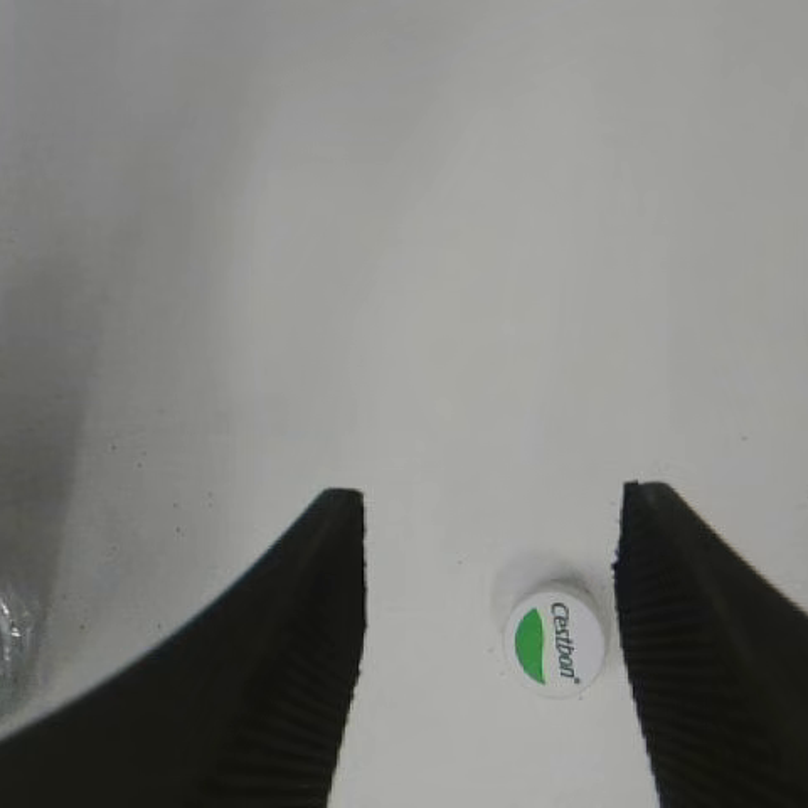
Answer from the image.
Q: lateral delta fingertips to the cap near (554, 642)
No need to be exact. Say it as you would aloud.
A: twenty millimetres right
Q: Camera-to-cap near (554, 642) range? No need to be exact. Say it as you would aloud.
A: two hundred forty-four millimetres
